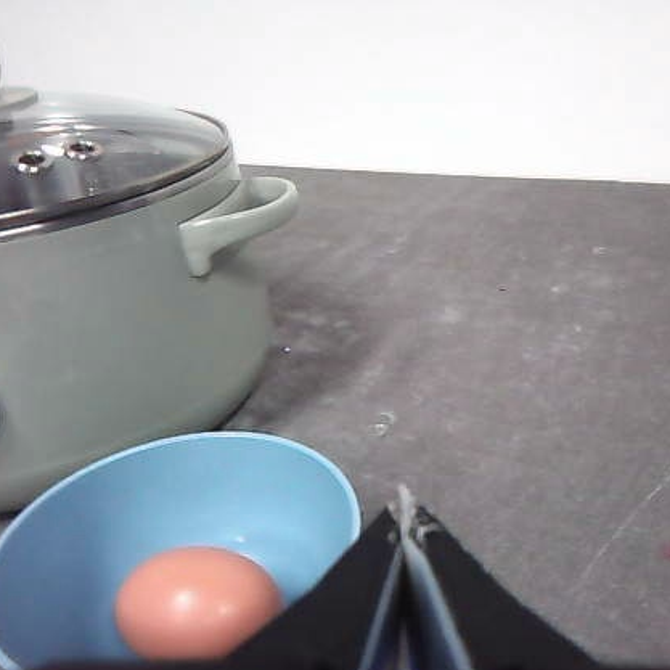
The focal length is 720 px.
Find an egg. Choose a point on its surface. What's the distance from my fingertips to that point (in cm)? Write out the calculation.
Where the fingertips would meet: at (406, 523), depth ≈ 13.4 cm
Egg: at (192, 601), depth ≈ 23.8 cm
Forward = object depth − fingertip depth = 23.8 − 13.4 = 10.4 cm
Right of the fingertips ≈ -7.0 cm
Down from the fingertips ≈ 4.6 cm
Total distance = √(forward² + right² + down²) = √(10.4² + (-7.0)² + 4.6²) = 13.4 cm
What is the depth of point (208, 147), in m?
0.35
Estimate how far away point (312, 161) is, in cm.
85.0
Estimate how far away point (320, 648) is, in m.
0.08
